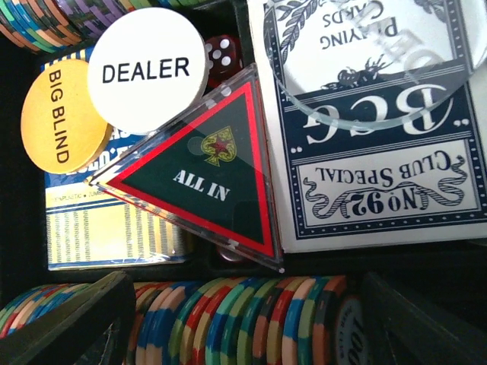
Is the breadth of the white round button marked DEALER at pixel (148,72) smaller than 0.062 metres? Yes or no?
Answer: Yes
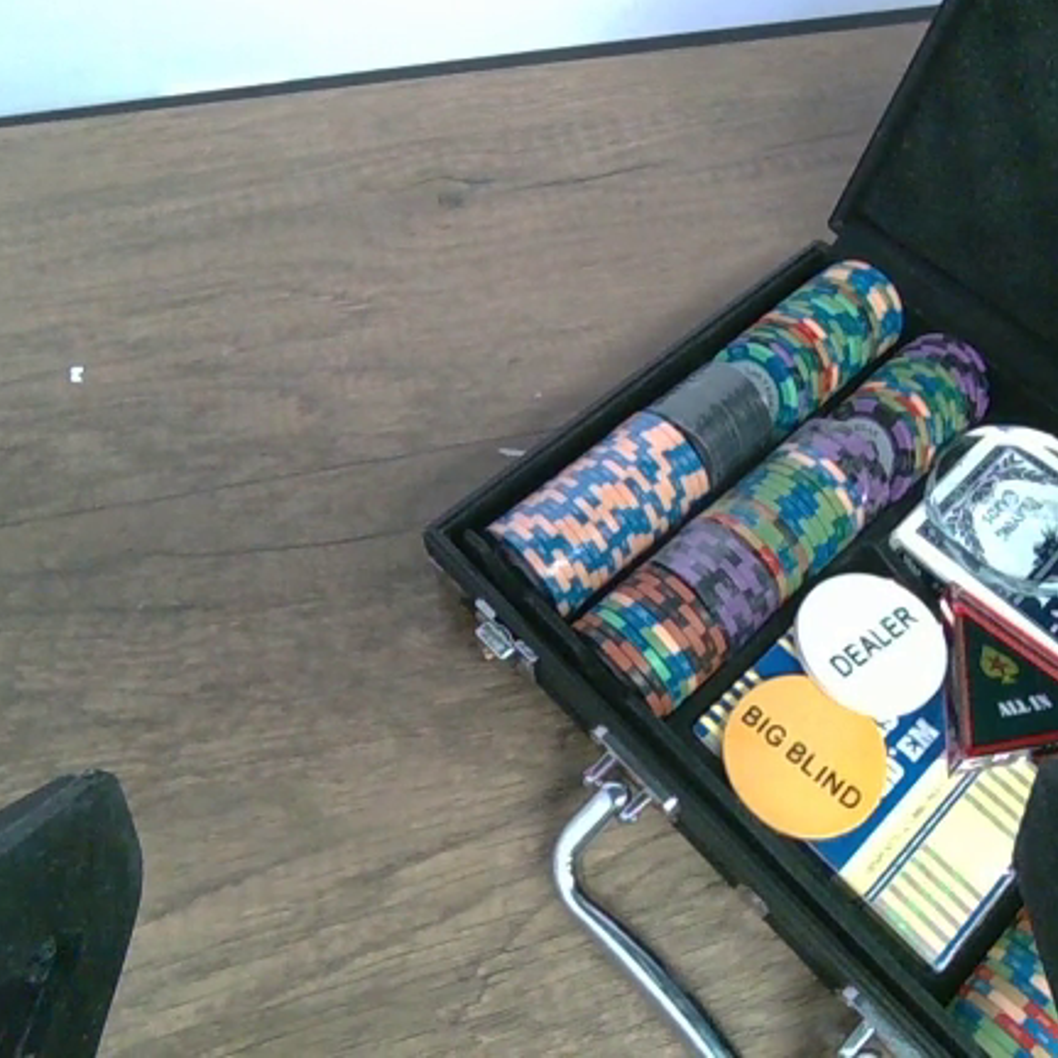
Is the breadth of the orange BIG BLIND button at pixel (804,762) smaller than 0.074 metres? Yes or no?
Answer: Yes
